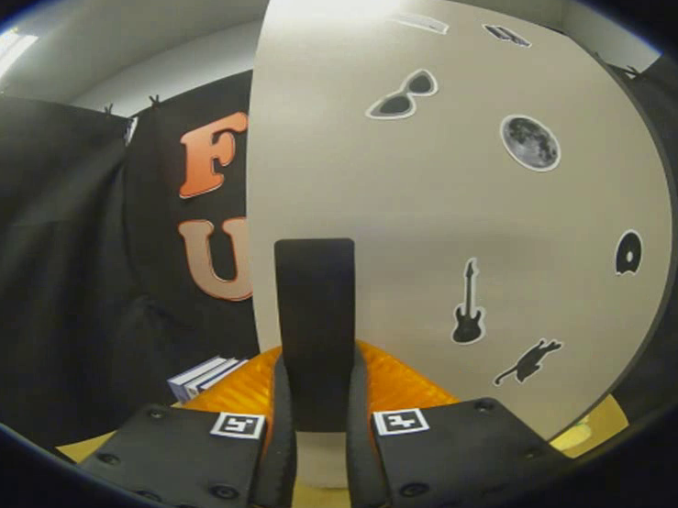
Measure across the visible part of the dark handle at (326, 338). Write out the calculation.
Actual size ≈ 3.2 cm
Edge pixels: (280, 340), (354, 338)
Size in the image = √((354 − 280)² + (340 − 338)²) = 74 px
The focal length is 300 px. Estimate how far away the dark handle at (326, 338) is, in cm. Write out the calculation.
Depth = focal length × actual size / size in the image = 300 × 3.2 / 74 = 13.0 cm
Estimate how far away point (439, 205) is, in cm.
16.8
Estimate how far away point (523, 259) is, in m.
0.163
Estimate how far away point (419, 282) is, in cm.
17.3
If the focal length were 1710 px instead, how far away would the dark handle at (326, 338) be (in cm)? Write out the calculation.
Depth = focal length × actual size / size in the image = 1710 × 3.2 / 74 = 73.9 cm
